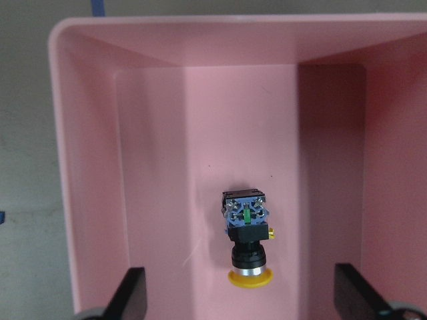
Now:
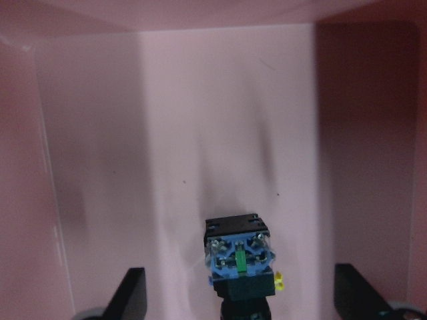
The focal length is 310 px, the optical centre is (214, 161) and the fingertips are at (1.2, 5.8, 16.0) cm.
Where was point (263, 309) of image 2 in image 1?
[260, 249]
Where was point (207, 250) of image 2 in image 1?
[224, 209]
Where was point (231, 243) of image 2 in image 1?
[241, 204]
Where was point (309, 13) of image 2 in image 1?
[294, 58]
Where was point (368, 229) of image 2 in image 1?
[333, 202]
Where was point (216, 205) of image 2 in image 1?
[230, 182]
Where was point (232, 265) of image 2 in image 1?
[241, 219]
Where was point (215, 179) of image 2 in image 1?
[230, 165]
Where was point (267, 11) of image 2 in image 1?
[267, 58]
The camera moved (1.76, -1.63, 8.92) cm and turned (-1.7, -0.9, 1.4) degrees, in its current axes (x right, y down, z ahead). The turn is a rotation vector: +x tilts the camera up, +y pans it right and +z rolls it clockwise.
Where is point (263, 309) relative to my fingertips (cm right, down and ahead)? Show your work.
Match in image 1: (260, 249)
Lens distortion: small
Without the rotation = (260, 249) rotated by (1.7, 0.9, -1.4) degrees = (267, 238)
Shift in y = 238 - 309 = -71 px
Pixels from centre = 238 - 161 = 77 px
Depth = (focal length * move down - pixels from centre * move ahead) / shift = (310 * (-1.63) - 77 * 8.92) / (-71) = (-505.3 - 686.84) / (-71) = -1192.14 / (-71) = 16.8 cm
Right of the camera = (x - centre x) * depth / focal length = (263 - 214) * 16.8 / 310 = 2.7 cm
Down from the camera = (y - centre y) * depth / focal length = (309 - 161) * 16.8 / 310 = 8.0 cm
From the fingertips = (right, down, depth) - fingertips = (2.7, 8.0, 16.8) - (1.2, 5.8, 16.0) = (1.5, 2.2, 0.8) cm
Between the fingers? no
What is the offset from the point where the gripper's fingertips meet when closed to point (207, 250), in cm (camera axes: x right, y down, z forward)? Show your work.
Match in image 1: (224, 209)
Lens distortion: small
Without the rotation = (224, 209) rotated by (1.7, 0.9, -1.4) degrees = (230, 199)
Shift in y = 199 - 250 = -51 px
Pixels from centre = 199 - 161 = 38 px
Depth = (focal length * move down - pixels from centre * move ahead) / shift = (310 * (-1.63) - 38 * 8.92) / (-51) = (-505.3 - 338.96) / (-51) = -844.26 / (-51) = 16.6 cm
Right of the camera = (x - centre x) * depth / focal length = (207 - 214) * 16.6 / 310 = -0.4 cm
Down from the camera = (y - centre y) * depth / focal length = (250 - 161) * 16.6 / 310 = 4.8 cm
From the fingertips = (right, down, depth) - fingertips = (-0.4, 4.8, 16.6) - (1.2, 5.8, 16.0) = (-1.6, -1.0, 0.6) cm
Between the fingers? maybe
